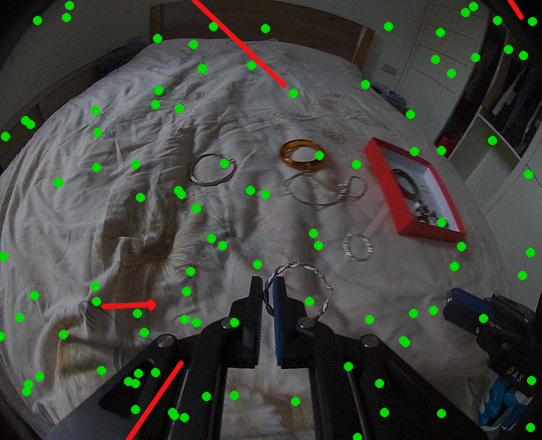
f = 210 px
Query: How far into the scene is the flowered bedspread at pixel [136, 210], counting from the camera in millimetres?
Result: 215 millimetres
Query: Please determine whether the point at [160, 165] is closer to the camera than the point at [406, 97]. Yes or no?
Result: yes
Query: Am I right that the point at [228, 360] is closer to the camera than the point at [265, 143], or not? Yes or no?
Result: yes
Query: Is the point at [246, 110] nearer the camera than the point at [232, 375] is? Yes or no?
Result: no
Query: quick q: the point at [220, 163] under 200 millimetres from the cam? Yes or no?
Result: no
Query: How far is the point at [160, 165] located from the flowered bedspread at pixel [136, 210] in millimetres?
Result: 79 millimetres
